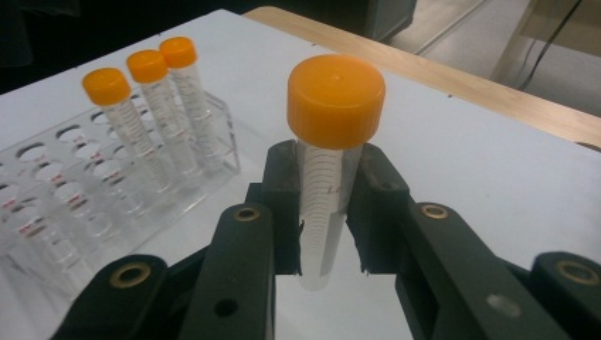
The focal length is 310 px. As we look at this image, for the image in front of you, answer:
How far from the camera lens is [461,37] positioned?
1.92 meters

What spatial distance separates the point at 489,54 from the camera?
1.78 meters

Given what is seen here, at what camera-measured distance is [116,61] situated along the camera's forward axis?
0.41 metres

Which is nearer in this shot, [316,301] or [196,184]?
[316,301]

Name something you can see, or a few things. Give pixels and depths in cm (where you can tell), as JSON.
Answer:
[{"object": "orange cap", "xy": [336, 99], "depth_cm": 5.8}, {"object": "clear plastic rack", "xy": [85, 206]}]

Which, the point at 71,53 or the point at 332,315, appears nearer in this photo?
the point at 332,315

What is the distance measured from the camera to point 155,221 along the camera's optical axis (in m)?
0.24

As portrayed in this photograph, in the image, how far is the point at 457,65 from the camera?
1694 millimetres

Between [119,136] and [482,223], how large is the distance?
0.27 meters

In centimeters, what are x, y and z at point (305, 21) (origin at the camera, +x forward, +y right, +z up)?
(53.6, 0.9, 25.9)

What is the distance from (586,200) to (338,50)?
0.35 meters

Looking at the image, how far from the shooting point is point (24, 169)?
7.40 inches

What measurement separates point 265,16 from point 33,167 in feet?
1.54

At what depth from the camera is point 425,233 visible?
2.58 inches

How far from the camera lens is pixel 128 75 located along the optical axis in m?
0.39

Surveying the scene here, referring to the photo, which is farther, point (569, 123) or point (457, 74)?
point (457, 74)

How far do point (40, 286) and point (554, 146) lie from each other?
44.9cm

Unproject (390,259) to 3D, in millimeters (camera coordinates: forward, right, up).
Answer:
(82, 24, -24)
